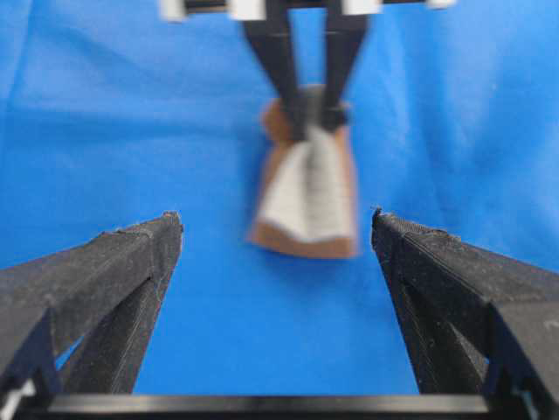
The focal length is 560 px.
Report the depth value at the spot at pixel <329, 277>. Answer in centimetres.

30.3cm

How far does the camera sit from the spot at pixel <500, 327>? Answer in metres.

0.088m

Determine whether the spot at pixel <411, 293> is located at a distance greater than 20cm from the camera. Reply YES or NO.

NO

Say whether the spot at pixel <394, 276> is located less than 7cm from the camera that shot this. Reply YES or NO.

NO

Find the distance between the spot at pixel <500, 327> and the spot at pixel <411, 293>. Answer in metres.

0.051m

